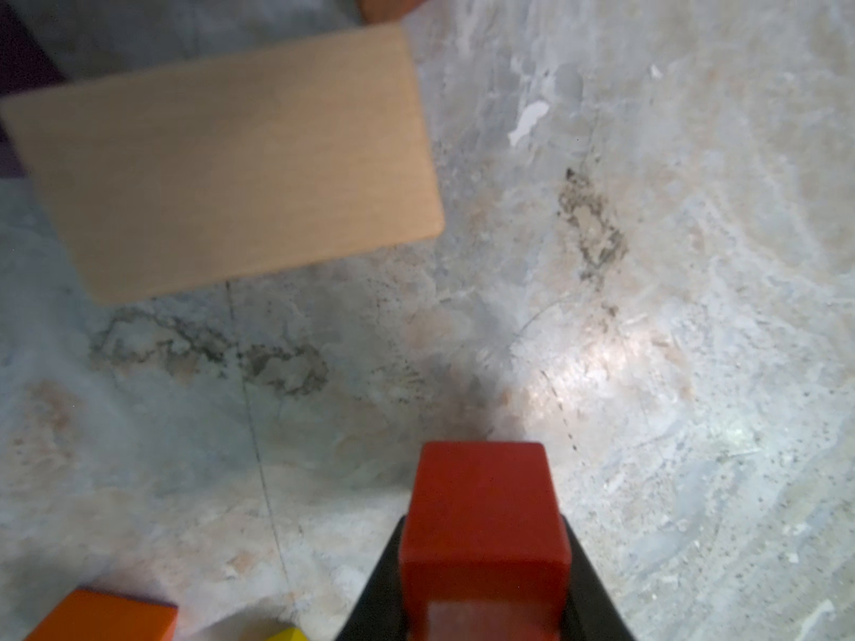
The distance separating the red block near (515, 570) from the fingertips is 3cm.
